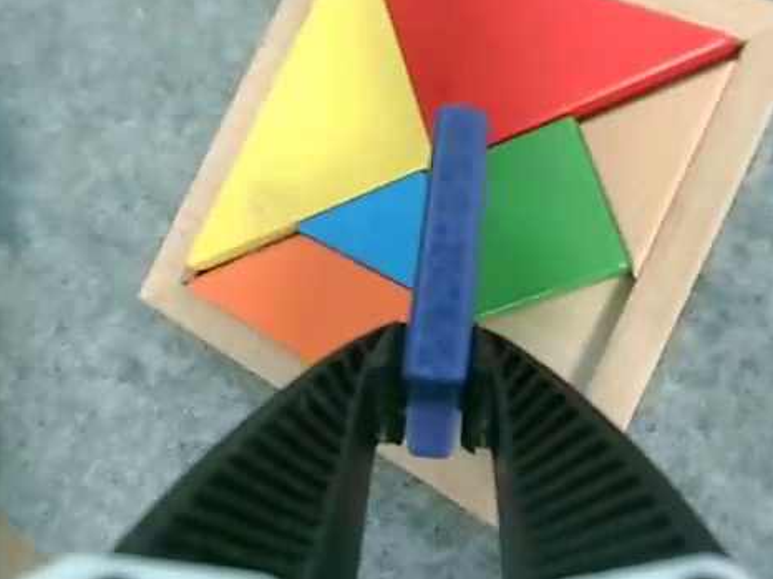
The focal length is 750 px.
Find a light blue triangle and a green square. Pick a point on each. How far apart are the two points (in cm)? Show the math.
Light blue triangle: at (372, 228), depth ≈ 17.0 cm
Green square: at (549, 233), depth ≈ 15.6 cm
Offset in the image plane ≈ 3.9 cm
Depth offset = 17.0 − 15.6 = 1.4 cm
Straight-line distance = √(offset in the image plane² + depth offset²) = √(3.9² + 1.4²) = 4.1 cm
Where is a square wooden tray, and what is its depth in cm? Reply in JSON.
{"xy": [670, 150], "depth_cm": 15.3}
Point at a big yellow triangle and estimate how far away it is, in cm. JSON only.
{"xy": [335, 133], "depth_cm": 17.7}
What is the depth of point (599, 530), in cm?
8.4
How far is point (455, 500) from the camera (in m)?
0.155
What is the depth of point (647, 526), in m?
0.084
